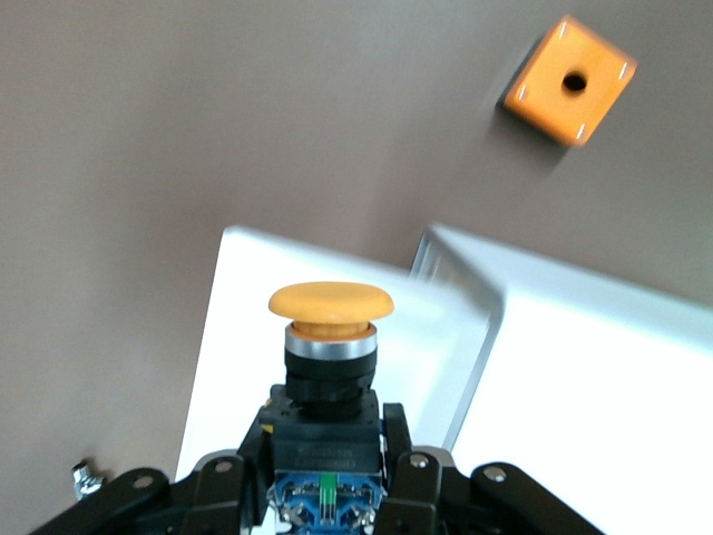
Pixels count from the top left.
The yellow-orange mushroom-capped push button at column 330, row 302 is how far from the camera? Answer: Roughly 0.135 m.
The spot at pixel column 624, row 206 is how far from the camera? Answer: Roughly 0.454 m.
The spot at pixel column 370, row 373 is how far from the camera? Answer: Roughly 0.140 m.
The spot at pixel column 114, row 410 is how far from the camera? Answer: Roughly 0.533 m.
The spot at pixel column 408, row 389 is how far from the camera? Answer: Roughly 0.284 m.
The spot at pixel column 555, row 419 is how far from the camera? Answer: Roughly 0.253 m.
